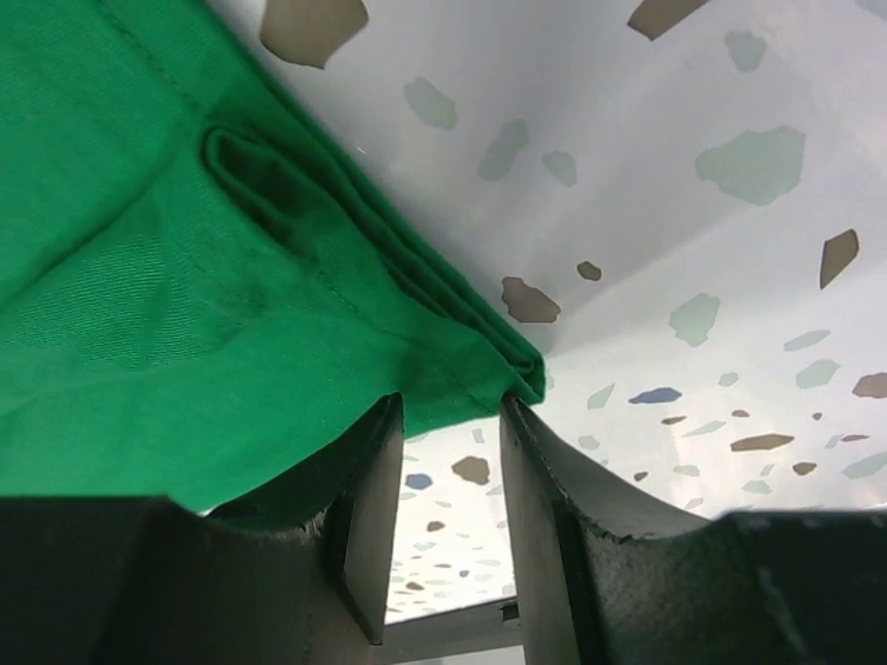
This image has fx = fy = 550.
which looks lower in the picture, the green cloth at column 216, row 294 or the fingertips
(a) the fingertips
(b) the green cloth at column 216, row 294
a
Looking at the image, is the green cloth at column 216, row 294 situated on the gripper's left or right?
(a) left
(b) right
a
